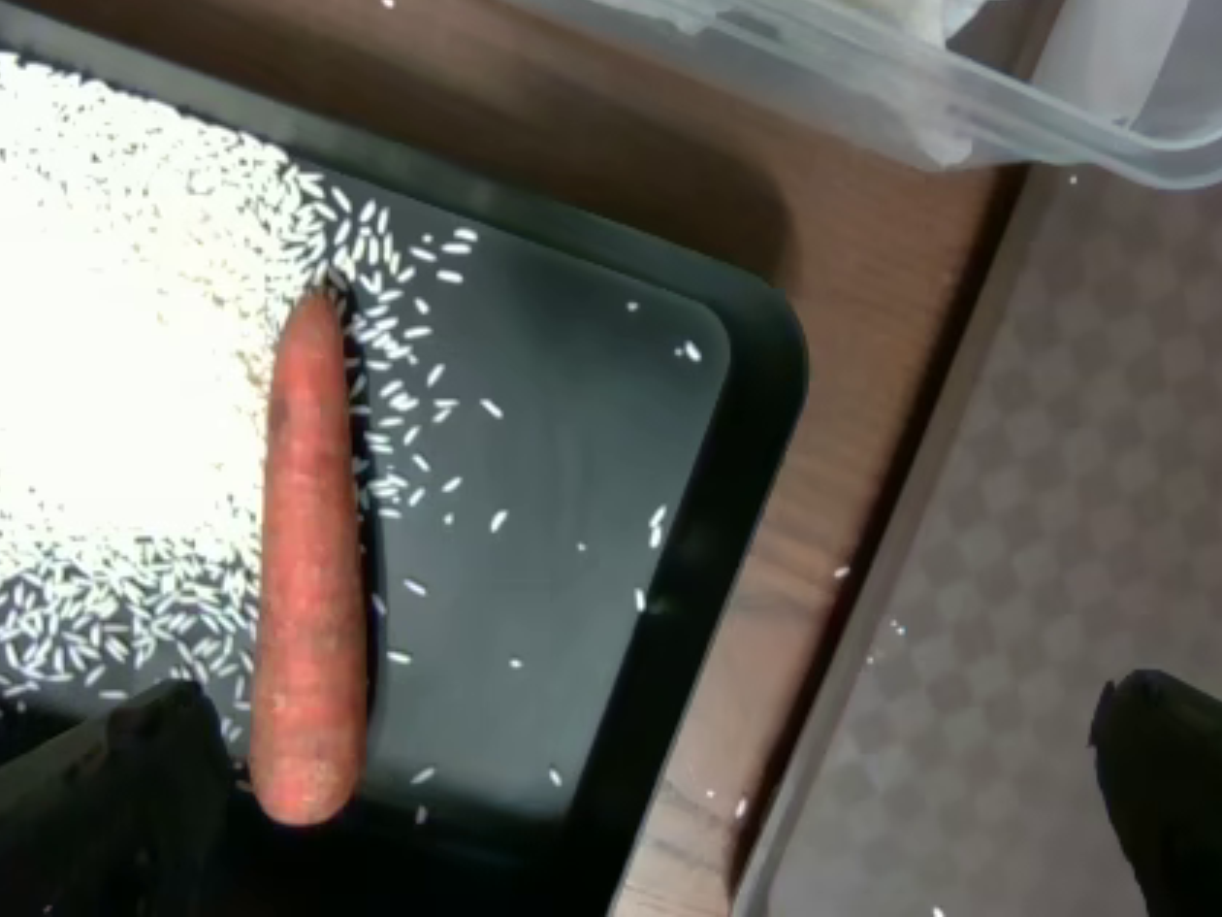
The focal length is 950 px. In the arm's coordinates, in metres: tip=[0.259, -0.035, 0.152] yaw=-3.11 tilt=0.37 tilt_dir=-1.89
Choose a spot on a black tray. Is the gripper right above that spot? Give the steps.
Black tray: pixel (650, 426)
Going straight down, the gripper lands at: (569, 456)
Offset right in the image ≈ 0.022 m
Offset up in the image ≈ 0.007 m
Image right, in the arm's axes = (cos(yaw), sin(yaw)) = (cos(-3.11), sin(-3.11)) = (-1.000, -0.032)
Image up, in the arm's axes = (-sin(yaw), cos(yaw)) = (0.032, -1.000)
Move = offset right * image right + offset up * image up = 0.022 * (-1.000, -0.032) + 0.007 * (0.032, -1.000) = (-0.022, -0.008) m
New position = tip + move = (0.259, -0.035) + (-0.022, -0.008) = (0.237, -0.043) m
Length of the move = sqrt((-0.022)^2 + (-0.008)^2) = 0.023 m
Lined up (within 0.02 m)? 0.023 >= 0.02, so no
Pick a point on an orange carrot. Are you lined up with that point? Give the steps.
Orange carrot: pixel (312, 627)
Going straight down, the gripper lands at: (569, 456)
Offset right in the image ≈ -0.062 m
Offset up in the image ≈ -0.038 m
Image right, in the arm's axes = (cos(yaw), sin(yaw)) = (cos(-3.11), sin(-3.11)) = (-1.000, -0.032)
Image up, in the arm's axes = (-sin(yaw), cos(yaw)) = (0.032, -1.000)
Move = offset right * image right + offset up * image up = -0.062 * (-1.000, -0.032) + (-0.038) * (0.032, -1.000) = (0.061, 0.040) m
New position = tip + move = (0.259, -0.035) + (0.061, 0.040) = (0.320, 0.005) m
Length of the move = sqrt(0.061^2 + 0.040^2) = 0.073 m
Lined up (within 0.02 m)? 0.073 >= 0.02, so no
